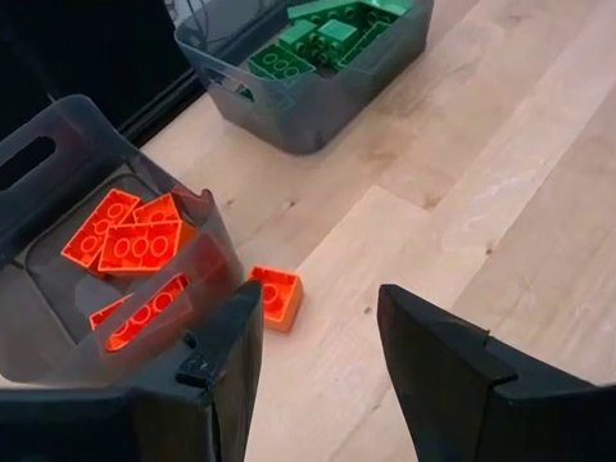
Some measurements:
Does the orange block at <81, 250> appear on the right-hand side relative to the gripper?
no
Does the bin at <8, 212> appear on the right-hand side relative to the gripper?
no
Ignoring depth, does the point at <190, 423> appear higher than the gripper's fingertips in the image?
No.
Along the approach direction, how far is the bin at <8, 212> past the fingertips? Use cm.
Around 21.7 cm to go.
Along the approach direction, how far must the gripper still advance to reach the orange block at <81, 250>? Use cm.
18.2 cm.
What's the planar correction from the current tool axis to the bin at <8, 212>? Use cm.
In the gripper's frame, pointing the fingers straight at the bin at <8, 212> calls for a shift of 22.7 cm left and 3.9 cm down.
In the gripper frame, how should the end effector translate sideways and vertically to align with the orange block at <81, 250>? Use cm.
Move the gripper 15.6 cm left and 5.8 cm down.
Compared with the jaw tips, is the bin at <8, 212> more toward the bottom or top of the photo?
The bin at <8, 212> is nearer the top of the photo than the jaw tips.
